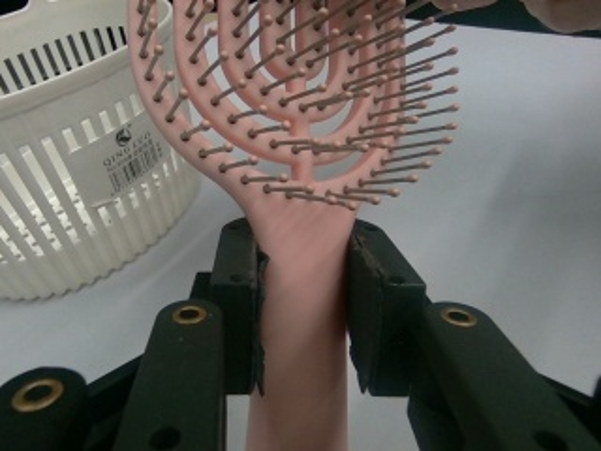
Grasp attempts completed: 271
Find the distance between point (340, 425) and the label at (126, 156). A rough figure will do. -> Roughly 142 millimetres.
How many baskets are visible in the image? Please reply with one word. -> One
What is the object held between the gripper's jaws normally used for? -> Brushing or detangling hair
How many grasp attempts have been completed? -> 271 grasp attempts
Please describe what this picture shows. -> A black gripper holds a pink hairbrush by its handle above a pale surface, with a white slatted plastic basket standing to the left.
